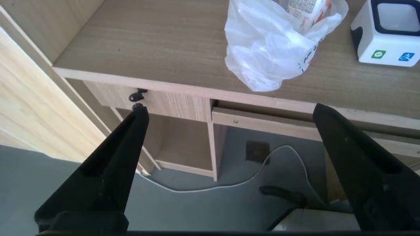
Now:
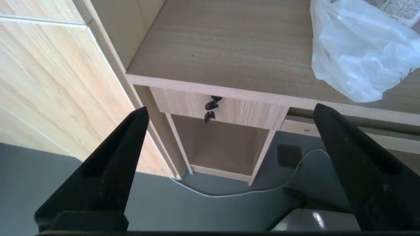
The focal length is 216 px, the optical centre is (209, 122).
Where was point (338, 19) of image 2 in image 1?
[239, 13]
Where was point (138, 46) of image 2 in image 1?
[69, 41]
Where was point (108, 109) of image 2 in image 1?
[50, 103]
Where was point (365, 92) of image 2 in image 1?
[259, 82]
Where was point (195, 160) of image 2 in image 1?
[160, 156]
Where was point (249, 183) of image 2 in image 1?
[214, 179]
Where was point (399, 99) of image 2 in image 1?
[303, 89]
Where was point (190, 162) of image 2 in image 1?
[155, 158]
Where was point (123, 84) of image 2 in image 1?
[51, 77]
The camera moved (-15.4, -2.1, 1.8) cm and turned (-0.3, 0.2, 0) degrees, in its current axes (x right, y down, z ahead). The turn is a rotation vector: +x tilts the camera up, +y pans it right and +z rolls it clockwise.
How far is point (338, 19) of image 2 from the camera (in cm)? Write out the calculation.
Match in image 1: (239, 13)
Lens distortion: small
Without the rotation = (239, 13) rotated by (0.3, -0.2, 0) degrees = (238, 12)
Shift in x = 238 − 338 = -100 px
Pixels from centre = 238 − 209 = 29 px
Depth = (focal length × move right − pixels from centre × move ahead) ÷ shift = (216 × (-15.4) − 29 × 1.8) ÷ (-100) = (-3326.4 − 52.2) ÷ (-100) = -3378.6 ÷ (-100) = 33.8 cm
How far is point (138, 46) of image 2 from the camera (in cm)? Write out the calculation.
Match in image 1: (69, 41)
Lens distortion: small
Without the rotation = (69, 41) rotated by (0.3, -0.2, 0) degrees = (68, 40)
Shift in x = 68 − 138 = -70 px
Pixels from centre = 68 − 209 = -141 px
Depth = (focal length × move right − pixels from centre × move ahead) ÷ shift = (216 × (-15.4) − (-141) × 1.8) ÷ (-70) = (-3326.4 − (-253.8)) ÷ (-70) = -3072.6 ÷ (-70) = 43.9 cm
